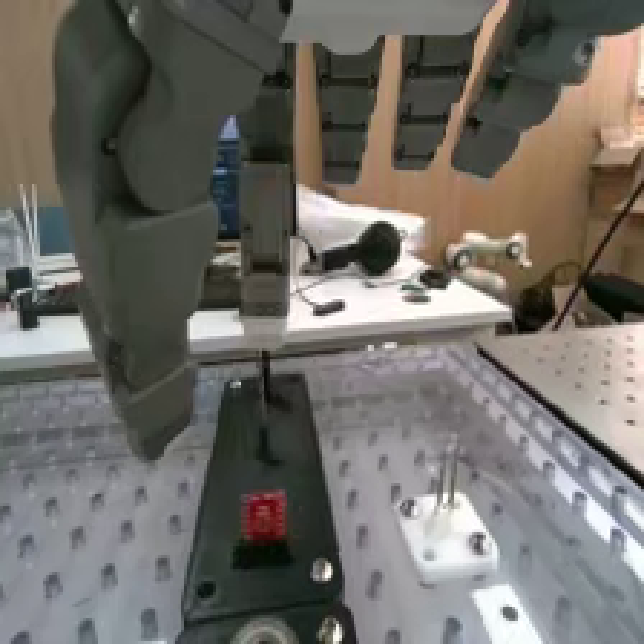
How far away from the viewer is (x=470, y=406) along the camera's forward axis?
30.1 cm

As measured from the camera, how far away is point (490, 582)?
0.17 metres

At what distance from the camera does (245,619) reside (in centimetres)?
15.2

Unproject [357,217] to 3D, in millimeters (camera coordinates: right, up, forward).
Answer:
(85, 209, 1056)

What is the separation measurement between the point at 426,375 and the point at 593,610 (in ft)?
0.65

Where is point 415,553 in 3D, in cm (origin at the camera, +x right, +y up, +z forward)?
(4.1, -8.0, 18.0)

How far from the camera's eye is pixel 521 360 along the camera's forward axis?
372mm

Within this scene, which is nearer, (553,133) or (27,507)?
(27,507)

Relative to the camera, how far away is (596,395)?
309 millimetres

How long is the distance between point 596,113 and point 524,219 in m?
0.70

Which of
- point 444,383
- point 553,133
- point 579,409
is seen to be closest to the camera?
point 579,409

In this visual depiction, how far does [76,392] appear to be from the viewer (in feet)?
1.11

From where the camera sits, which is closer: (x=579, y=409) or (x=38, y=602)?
(x=38, y=602)

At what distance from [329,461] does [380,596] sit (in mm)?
87

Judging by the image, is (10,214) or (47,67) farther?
(47,67)

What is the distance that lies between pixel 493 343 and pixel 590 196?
2997 mm

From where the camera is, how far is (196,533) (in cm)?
19.0

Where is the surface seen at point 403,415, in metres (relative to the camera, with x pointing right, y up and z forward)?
(0.058, -0.053, 0.293)

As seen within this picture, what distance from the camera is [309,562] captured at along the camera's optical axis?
17.4 centimetres

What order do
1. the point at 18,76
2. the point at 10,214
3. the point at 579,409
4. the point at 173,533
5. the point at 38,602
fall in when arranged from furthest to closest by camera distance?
the point at 18,76 > the point at 10,214 > the point at 579,409 > the point at 173,533 > the point at 38,602

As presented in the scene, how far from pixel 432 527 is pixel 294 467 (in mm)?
82

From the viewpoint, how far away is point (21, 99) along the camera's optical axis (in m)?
2.17

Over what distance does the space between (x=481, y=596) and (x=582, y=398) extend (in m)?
0.20
